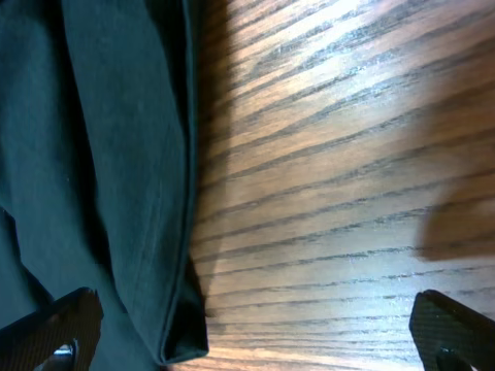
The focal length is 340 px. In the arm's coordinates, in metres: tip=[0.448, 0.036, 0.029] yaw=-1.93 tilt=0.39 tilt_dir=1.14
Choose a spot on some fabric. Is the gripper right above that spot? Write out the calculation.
Fabric: pixel (63, 99)
Going straight down, the gripper lands at: (292, 242)
Offset right in the picture ≈ -0.095 m
Offset up in the picture ≈ 0.049 m
Picture right, in the arm's axes = (cos(yaw), sin(yaw)) = (cos(-1.93), sin(-1.93)) = (-0.352, -0.936)
Picture up, in the arm's axes = (-sin(yaw), cos(yaw)) = (0.936, -0.352)
Move = offset right × picture right + offset up × picture up = -0.095 × (-0.352, -0.936) + 0.049 × (0.936, -0.352) = (0.079, 0.072) m
Target = tip + move = (0.448, 0.036) + (0.079, 0.072) = (0.527, 0.108) m
Length of the move = √(0.079² + 0.072²) = 0.107 m
Lined up (within 0.02 m)? 0.107 ≥ 0.02, so no
